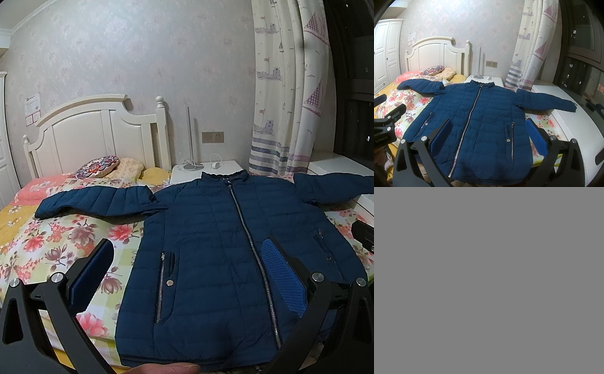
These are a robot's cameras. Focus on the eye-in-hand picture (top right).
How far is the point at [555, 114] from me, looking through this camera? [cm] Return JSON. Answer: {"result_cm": 45.4}
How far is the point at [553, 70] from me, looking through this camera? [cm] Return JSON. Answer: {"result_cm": 95.4}
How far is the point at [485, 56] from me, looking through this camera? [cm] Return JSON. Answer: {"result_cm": 134.0}
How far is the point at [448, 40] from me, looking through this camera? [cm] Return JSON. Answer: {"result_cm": 114.8}
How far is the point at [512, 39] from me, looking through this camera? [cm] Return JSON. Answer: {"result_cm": 117.6}
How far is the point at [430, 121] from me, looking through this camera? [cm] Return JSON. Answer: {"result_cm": 30.8}
